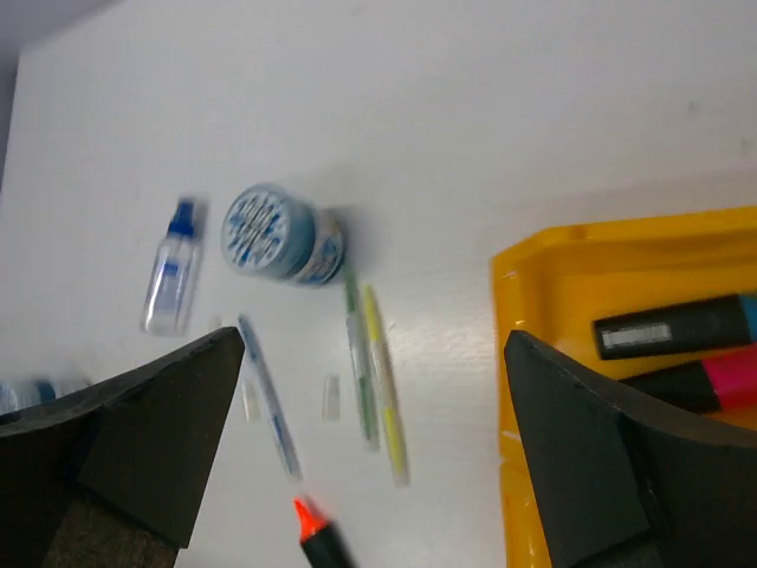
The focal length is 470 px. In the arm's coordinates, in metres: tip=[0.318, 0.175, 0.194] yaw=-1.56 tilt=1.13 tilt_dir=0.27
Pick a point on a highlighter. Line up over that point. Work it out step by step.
Highlighter: pixel (718, 322)
Going straight down, the gripper lands at: (512, 356)
Offset right in the picture ≈ 0.111 m
Offset up in the picture ≈ 0.015 m
Picture right, in the arm's axes = (cos(yaw), sin(yaw)) = (cos(-1.56), sin(-1.56)) = (0.011, -1.000)
Picture up, in the arm's axes = (-sin(yaw), cos(yaw)) = (1.000, 0.011)
Move = offset right * picture right + offset up * picture up = 0.111 * (0.011, -1.000) + 0.015 * (1.000, 0.011) = (0.016, -0.111) m
Goal = tip + move = (0.318, 0.175) + (0.016, -0.111) = (0.334, 0.064) m
Distance to move = sqrt(0.016^2 + (-0.111)^2) = 0.112 m
Lined up before the move (within 0.02 m)? 0.112 >= 0.02, so no
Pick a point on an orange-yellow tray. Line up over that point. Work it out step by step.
Orange-yellow tray: pixel (569, 277)
Going straight down, the gripper lands at: (512, 356)
Offset right in the picture ≈ 0.039 m
Offset up in the picture ≈ 0.048 m
Picture right, in the arm's axes = (cos(yaw), sin(yaw)) = (cos(-1.56), sin(-1.56)) = (0.011, -1.000)
Picture up, in the arm's axes = (-sin(yaw), cos(yaw)) = (1.000, 0.011)
Move = offset right * picture right + offset up * picture up = 0.039 * (0.011, -1.000) + 0.048 * (1.000, 0.011) = (0.048, -0.038) m
Goal = tip + move = (0.318, 0.175) + (0.048, -0.038) = (0.366, 0.137) m
Distance to move = sqrt(0.048^2 + (-0.038)^2) = 0.061 m
Lined up before the move (within 0.02 m)? 0.061 >= 0.02, so no
